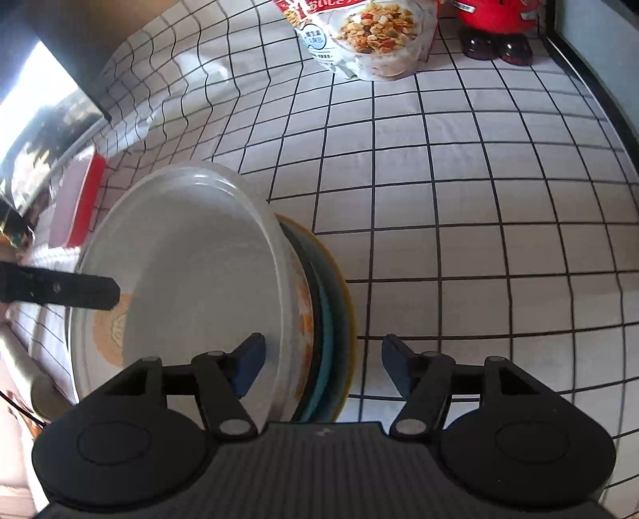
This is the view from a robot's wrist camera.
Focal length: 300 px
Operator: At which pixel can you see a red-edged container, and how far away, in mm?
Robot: x=78, y=208, 321 mm
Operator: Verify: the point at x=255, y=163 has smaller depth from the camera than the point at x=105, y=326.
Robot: nope
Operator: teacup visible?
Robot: nope
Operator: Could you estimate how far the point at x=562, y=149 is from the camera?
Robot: ~178 mm
